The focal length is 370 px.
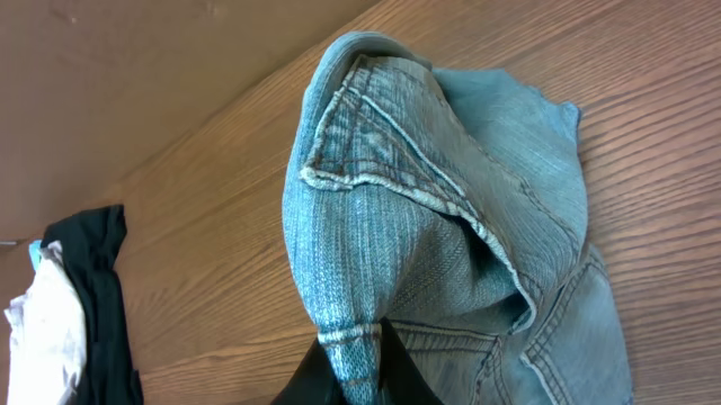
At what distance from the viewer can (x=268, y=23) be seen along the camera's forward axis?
480mm

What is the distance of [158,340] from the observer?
1.957 feet

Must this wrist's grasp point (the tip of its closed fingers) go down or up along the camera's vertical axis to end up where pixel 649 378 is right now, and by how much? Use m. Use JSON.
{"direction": "down", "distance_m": 0.112}

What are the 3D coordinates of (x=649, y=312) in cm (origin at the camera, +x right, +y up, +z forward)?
(24.6, -9.4, 30.4)

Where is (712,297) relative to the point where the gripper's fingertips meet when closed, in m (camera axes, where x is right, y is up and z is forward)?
(0.282, -0.042, 0.193)

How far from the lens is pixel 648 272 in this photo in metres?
0.309

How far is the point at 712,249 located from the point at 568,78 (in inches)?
7.56

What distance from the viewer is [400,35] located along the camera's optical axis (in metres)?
0.464

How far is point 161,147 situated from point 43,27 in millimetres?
296

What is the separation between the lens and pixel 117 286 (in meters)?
0.670

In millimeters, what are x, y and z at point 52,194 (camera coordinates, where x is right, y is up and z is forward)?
(-590, 14, 699)

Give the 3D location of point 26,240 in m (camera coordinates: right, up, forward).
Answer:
(-0.797, -0.095, 0.872)

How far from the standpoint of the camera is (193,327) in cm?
56.3

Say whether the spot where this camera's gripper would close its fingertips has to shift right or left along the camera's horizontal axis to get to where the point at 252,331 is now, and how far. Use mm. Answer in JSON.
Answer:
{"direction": "left", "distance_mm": 144}

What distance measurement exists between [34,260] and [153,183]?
417 millimetres

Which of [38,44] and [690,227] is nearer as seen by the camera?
[690,227]

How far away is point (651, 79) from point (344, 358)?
401 millimetres

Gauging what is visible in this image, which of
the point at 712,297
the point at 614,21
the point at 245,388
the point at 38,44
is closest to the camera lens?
the point at 712,297

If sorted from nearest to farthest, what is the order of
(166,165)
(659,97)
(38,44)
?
(659,97) → (38,44) → (166,165)

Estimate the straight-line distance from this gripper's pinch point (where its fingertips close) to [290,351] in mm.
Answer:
417

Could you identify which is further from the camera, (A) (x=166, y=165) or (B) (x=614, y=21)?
(A) (x=166, y=165)

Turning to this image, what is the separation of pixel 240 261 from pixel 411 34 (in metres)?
0.391

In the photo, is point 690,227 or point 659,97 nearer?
point 690,227

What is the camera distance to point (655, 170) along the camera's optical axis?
12.50 inches

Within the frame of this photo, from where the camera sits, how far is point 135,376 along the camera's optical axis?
603mm

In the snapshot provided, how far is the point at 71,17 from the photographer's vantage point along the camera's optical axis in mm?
386

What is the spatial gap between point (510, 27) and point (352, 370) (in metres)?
0.432
